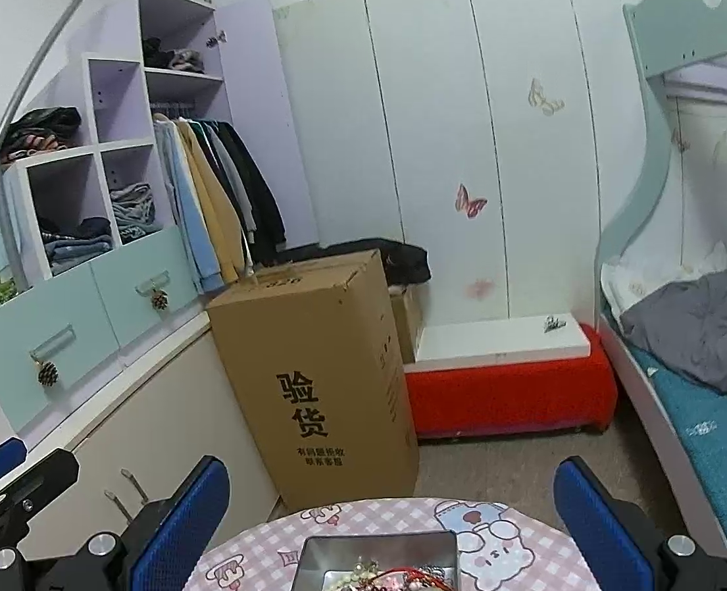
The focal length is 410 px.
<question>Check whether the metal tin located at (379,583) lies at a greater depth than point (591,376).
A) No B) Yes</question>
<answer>A)</answer>
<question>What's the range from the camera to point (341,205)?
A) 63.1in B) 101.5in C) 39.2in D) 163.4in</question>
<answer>A)</answer>
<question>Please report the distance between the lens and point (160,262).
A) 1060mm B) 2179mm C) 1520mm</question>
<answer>A)</answer>
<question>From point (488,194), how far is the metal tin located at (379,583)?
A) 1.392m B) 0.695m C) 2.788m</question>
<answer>A)</answer>
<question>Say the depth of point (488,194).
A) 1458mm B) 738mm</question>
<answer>A)</answer>
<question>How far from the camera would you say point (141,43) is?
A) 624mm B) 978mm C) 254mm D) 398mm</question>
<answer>B)</answer>
